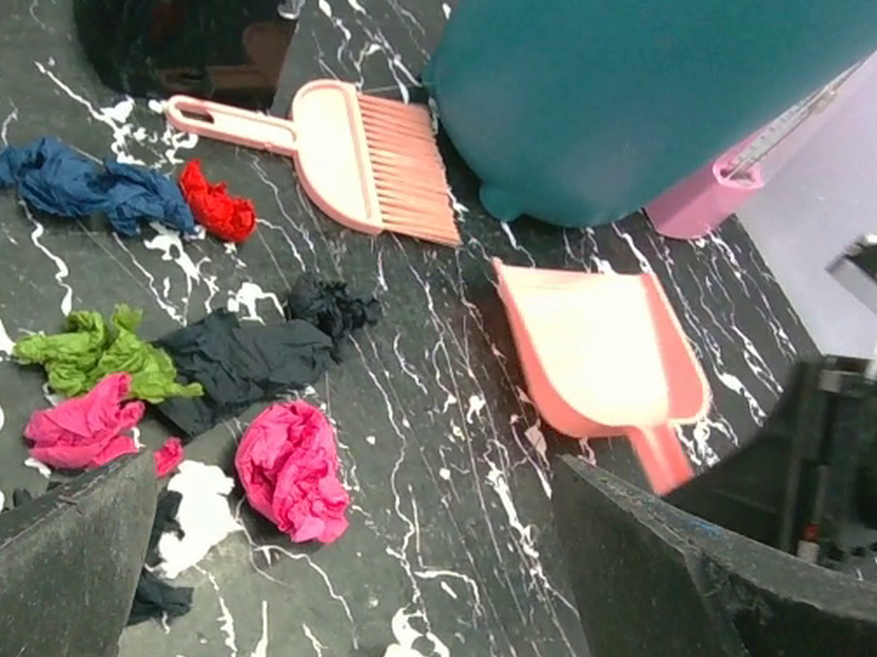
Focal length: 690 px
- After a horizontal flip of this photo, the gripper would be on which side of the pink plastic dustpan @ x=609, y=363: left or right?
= right
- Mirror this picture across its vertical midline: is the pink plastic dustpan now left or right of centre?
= left
